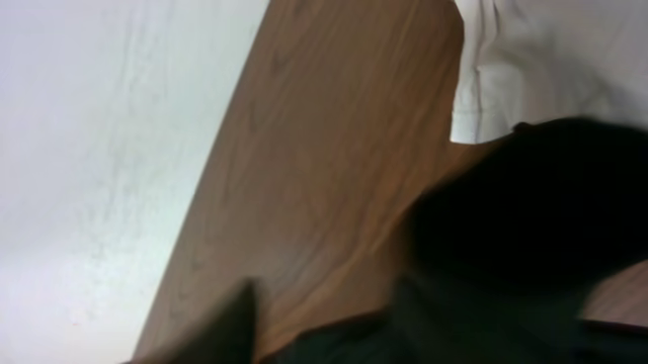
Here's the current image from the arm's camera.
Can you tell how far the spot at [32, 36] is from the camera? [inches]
14.0 in.

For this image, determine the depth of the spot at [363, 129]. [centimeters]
30.9 cm.

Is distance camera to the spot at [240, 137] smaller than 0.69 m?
Yes.

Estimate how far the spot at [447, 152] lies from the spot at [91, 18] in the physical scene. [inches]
16.1 in.

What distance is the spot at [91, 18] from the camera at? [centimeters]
36.8 cm.

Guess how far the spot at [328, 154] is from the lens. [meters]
0.347 m.

